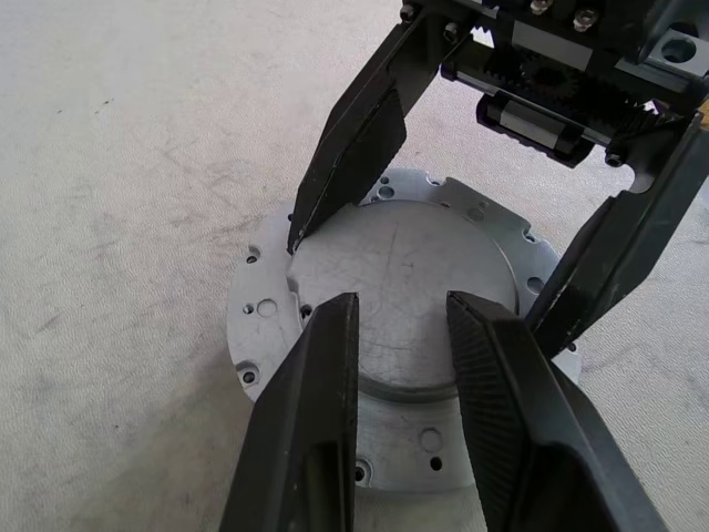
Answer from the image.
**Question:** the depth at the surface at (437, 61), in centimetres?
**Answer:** 12.9 centimetres or so.

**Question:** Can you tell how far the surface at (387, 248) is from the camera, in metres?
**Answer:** The depth is 0.121 metres.

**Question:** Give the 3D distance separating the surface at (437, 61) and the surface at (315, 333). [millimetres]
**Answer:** It comes to 94 millimetres.

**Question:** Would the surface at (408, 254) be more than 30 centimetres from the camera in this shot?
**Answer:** no

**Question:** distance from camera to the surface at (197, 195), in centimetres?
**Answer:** Approximately 18.1 centimetres.

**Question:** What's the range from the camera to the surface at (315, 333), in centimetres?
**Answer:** Looks like 7.8 centimetres.

